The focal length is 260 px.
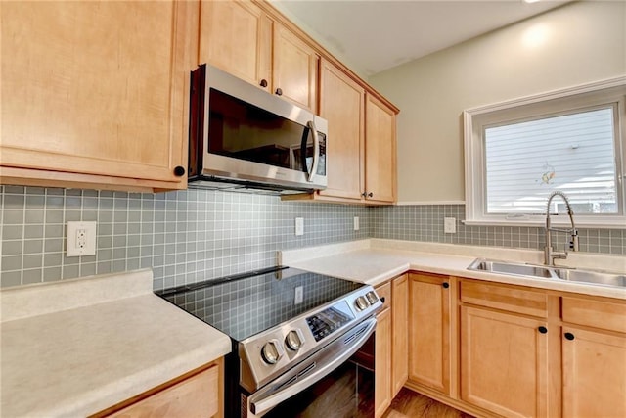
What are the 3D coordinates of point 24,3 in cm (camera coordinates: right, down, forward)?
(-72, -52, 66)

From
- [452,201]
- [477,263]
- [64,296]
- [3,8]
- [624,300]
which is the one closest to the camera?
[3,8]

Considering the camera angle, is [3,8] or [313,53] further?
[313,53]

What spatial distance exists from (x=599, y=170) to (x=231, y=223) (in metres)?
2.39

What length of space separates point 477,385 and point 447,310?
44 centimetres

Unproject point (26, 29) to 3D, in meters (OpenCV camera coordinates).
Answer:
(-0.72, -0.45, 0.66)

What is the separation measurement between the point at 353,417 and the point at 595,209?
1998mm

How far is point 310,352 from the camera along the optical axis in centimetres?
88

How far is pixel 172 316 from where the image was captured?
0.90 m

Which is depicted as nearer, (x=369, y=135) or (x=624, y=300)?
(x=624, y=300)

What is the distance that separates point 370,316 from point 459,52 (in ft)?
7.47

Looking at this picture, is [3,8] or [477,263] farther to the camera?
[477,263]

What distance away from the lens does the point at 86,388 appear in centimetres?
53

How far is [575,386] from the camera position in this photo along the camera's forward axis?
4.33ft

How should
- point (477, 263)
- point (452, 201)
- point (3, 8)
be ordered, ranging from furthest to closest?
point (452, 201), point (477, 263), point (3, 8)

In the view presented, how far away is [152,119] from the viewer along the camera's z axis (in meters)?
0.88

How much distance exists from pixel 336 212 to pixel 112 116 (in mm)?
1679

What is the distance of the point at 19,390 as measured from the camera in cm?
52

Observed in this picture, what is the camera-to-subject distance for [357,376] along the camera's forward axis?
1.20 meters

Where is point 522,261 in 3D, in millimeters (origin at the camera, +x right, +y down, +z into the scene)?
(1501, 378, 1886)

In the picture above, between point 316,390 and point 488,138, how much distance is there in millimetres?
2235

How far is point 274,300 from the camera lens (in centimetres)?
110

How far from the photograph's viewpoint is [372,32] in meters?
2.10
